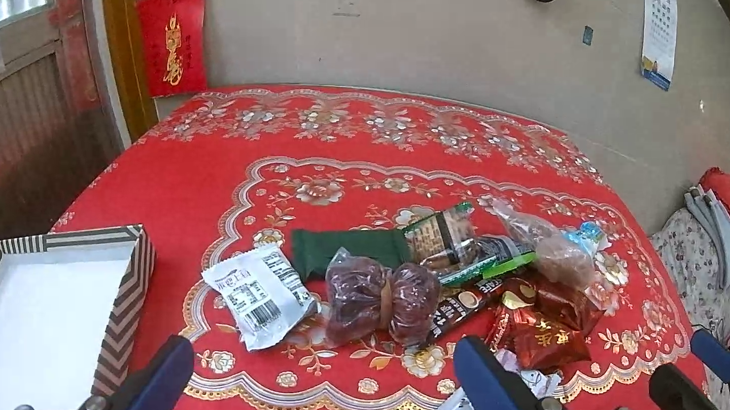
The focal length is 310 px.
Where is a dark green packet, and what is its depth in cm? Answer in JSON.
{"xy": [314, 247], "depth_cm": 24.4}
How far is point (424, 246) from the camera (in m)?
0.232
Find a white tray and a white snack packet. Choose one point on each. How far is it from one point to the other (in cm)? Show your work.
White tray: pixel (66, 357), depth ≈ 16.5 cm
White snack packet: pixel (266, 297), depth ≈ 19.7 cm
Gap in the image plane ≈ 16.6 cm
Depth gap = 19.7 − 16.5 = 3.2 cm
Distance = √(gap in the image plane² + depth gap²) = √(16.6² + 3.2²) = 16.9 cm
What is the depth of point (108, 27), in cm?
40.8
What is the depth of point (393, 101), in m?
0.527
